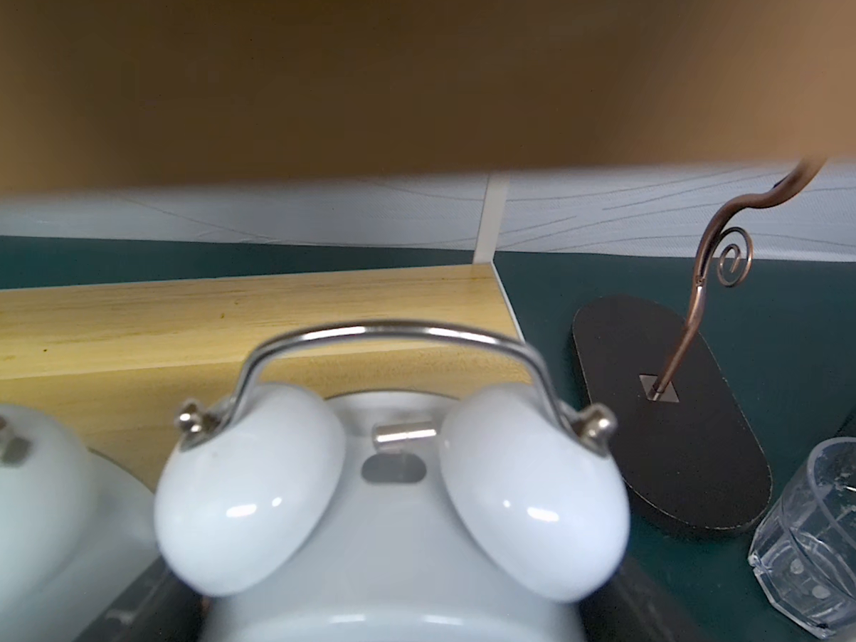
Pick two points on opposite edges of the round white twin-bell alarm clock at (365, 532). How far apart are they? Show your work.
Physical size ~ 7.4 cm
Endpoints: (157, 532), (627, 532)
Size in the image = 627 - 157 = 470 px
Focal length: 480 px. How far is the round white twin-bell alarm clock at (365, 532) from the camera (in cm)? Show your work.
Depth = focal length * physical size / size in the image = 480 * 7.4 / 470 = 7.6 cm
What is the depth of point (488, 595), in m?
0.073
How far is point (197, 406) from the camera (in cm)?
8.4
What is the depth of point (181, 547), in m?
0.073
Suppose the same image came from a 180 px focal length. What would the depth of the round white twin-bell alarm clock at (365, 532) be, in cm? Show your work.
Depth = focal length * physical size / size in the image = 180 * 7.4 / 470 = 2.8 cm
